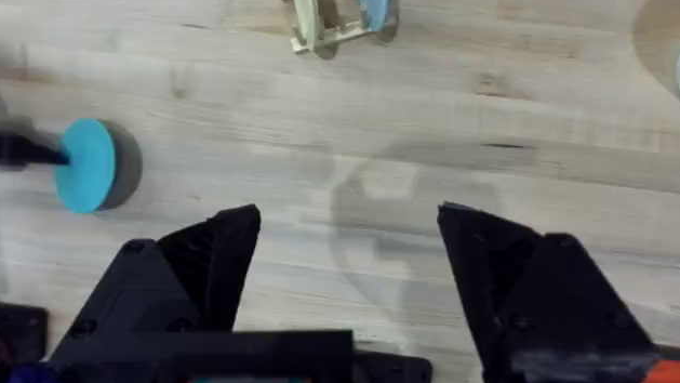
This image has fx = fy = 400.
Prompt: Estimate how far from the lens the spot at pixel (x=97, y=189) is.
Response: 46.6 cm

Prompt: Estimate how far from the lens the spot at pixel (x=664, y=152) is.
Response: 47.1 cm

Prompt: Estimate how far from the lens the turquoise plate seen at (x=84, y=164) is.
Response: 48.1 cm

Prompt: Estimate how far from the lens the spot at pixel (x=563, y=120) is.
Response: 47.4 cm

